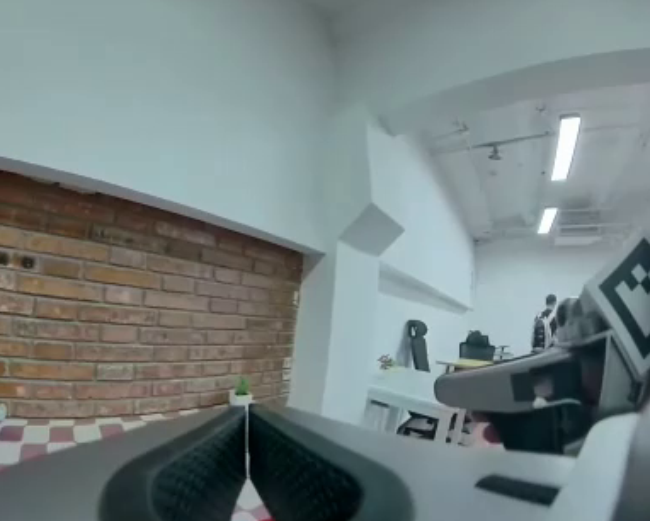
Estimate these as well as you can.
does point column 434, row 303 sit further than 1m away from the lens
(yes/no) yes
How far into the scene is point column 302, row 309, counting from the camera? Give it in m. Leave out the unit. 1.19
Say which is nearer to the lens: point column 339, row 166 or point column 450, row 240. point column 339, row 166
Kindly provide the distance between point column 450, row 240 and point column 339, row 166. Give it in m. Leave out the unit. 2.78
Depth-wise, which is further back, point column 126, row 167 or point column 385, row 426? point column 385, row 426
Please tell me the depth of point column 290, row 286 as seen from the camera. Give it in m. Leave out the unit. 1.17
